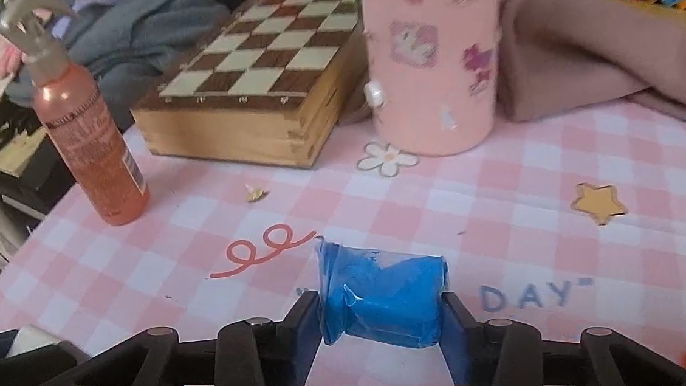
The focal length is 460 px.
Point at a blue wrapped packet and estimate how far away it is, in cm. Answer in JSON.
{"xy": [383, 298], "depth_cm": 13.2}
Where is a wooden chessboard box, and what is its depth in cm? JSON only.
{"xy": [265, 76], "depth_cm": 30.5}
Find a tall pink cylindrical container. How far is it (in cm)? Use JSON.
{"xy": [429, 28], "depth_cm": 23.8}
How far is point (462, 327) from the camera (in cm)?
10.4
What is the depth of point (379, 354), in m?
0.209
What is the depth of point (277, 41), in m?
0.345
